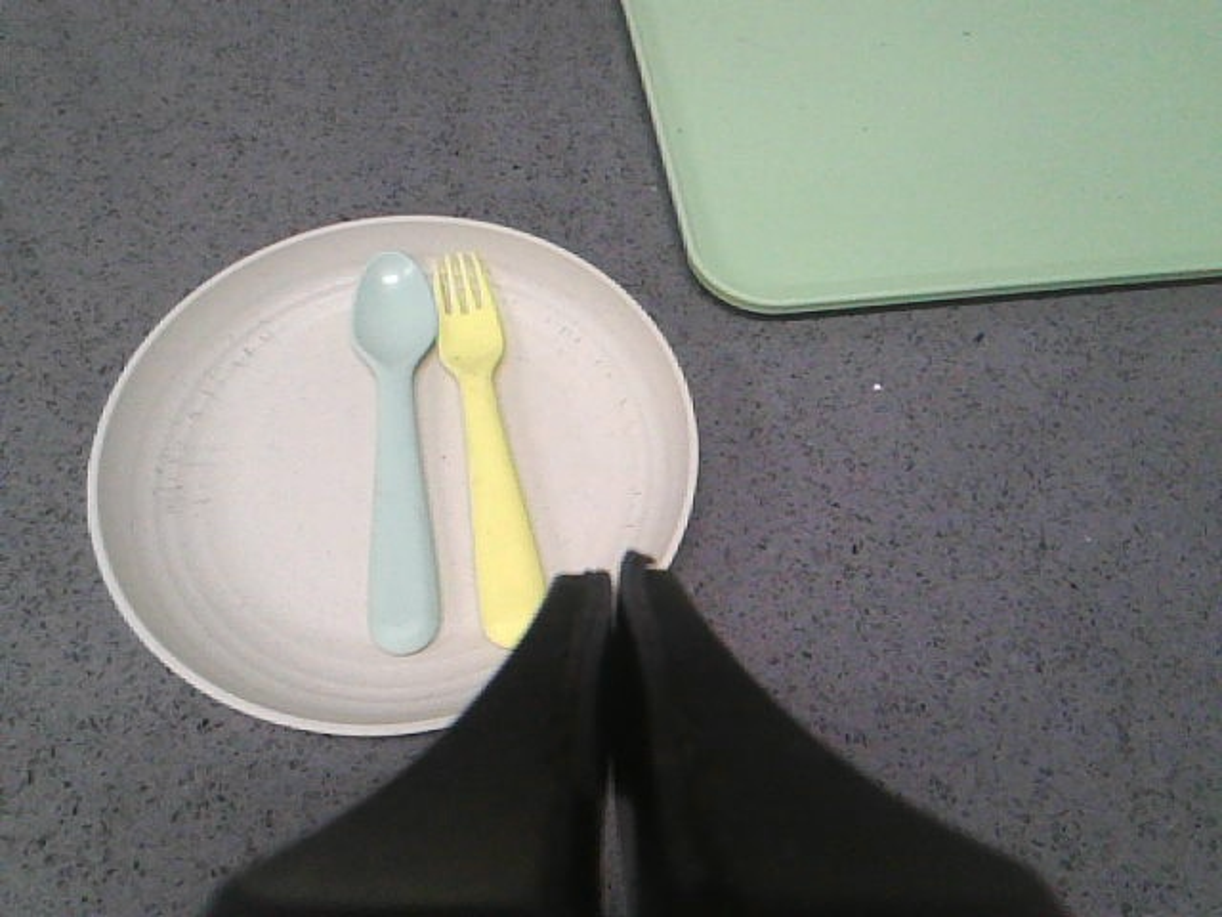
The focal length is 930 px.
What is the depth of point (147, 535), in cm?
30.9
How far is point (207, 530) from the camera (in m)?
0.322
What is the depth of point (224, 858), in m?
0.270
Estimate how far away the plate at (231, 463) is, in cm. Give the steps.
True size ≈ 19.9 cm
Edges: (142, 639), (618, 287)
Apparent size = √((618 - 142)² + (639 - 287)²) = 592 px
Distance from the camera = focal length · true size / apparent size = 930 · 19.9 / 592 = 31.3 cm
